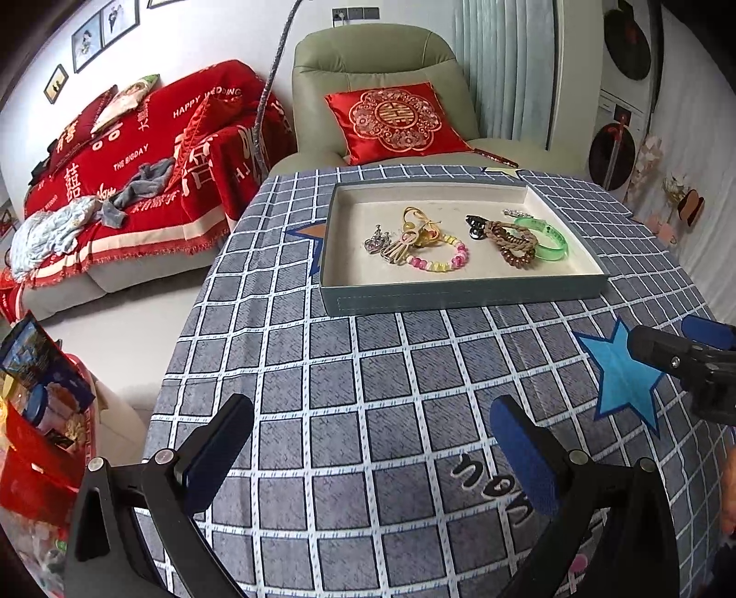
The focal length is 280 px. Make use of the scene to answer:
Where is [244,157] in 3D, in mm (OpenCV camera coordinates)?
(-410, -508, 749)

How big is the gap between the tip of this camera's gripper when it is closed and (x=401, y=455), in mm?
69

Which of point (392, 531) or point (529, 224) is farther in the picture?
point (529, 224)

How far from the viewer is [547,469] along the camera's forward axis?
0.06 m

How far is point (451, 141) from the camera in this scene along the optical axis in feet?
2.64

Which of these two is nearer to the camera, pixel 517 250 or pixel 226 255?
pixel 517 250

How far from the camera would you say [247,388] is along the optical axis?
206 mm

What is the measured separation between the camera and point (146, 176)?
2.632 ft

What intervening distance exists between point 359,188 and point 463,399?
0.30m

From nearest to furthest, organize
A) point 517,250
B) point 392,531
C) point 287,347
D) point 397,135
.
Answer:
point 392,531 < point 287,347 < point 517,250 < point 397,135

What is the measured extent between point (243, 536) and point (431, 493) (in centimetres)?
12.7

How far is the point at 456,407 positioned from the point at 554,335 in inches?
4.71

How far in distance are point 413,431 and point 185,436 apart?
17.8 cm

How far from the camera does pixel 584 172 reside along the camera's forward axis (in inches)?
36.85

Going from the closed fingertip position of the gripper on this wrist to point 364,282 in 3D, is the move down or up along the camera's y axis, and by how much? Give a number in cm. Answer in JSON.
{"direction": "up", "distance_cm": 6.5}

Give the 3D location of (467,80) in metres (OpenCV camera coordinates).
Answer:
(0.497, -1.215, 1.038)

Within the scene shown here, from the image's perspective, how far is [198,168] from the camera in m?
0.67

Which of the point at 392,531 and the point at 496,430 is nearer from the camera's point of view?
the point at 496,430

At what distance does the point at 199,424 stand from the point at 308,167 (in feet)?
2.21

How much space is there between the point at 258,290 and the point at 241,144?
798 millimetres

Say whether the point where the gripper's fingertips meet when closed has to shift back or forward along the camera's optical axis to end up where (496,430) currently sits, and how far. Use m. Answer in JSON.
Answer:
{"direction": "back", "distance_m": 0.031}

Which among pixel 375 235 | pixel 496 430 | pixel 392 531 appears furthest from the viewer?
pixel 375 235

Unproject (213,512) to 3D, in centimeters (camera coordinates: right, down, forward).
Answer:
(-11.0, 13.7, 13.9)

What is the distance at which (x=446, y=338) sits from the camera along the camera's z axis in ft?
0.73

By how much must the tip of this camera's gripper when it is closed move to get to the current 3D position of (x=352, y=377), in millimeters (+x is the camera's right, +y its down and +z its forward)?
(-14, 12, 76)

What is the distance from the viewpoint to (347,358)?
218mm

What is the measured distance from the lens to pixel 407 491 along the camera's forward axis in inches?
5.90
